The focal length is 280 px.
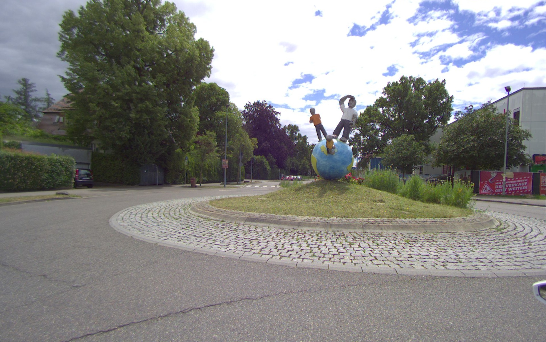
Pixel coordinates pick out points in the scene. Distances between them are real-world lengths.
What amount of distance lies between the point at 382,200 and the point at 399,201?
53 cm

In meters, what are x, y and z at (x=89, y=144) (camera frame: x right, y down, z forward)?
(-20.55, -3.02, 30.96)

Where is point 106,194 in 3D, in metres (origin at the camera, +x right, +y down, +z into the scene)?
(-10.73, 1.29, 17.79)

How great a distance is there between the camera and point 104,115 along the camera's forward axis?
27.1 meters

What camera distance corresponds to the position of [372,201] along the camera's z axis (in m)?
9.34

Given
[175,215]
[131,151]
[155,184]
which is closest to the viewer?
[175,215]

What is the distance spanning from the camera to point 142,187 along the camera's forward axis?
893 inches

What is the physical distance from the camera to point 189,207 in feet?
33.8

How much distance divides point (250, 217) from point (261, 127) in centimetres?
6975

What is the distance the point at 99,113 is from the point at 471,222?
25.8 m

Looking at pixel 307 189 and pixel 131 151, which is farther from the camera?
pixel 131 151

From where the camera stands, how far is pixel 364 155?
46.9 meters

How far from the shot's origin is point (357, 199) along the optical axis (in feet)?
31.3

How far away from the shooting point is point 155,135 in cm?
2684

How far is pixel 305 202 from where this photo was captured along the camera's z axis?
9320 mm

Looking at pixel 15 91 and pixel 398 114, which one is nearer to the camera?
pixel 398 114

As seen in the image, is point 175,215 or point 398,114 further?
point 398,114

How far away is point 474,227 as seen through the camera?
738cm

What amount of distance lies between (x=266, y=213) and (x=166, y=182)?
25.3 metres

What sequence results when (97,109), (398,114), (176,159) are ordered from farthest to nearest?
(398,114) > (176,159) > (97,109)

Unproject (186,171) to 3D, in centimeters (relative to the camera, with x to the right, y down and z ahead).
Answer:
(-1072, -13, 3376)

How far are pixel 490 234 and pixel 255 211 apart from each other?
5.92 m

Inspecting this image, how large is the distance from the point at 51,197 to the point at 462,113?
3112 centimetres
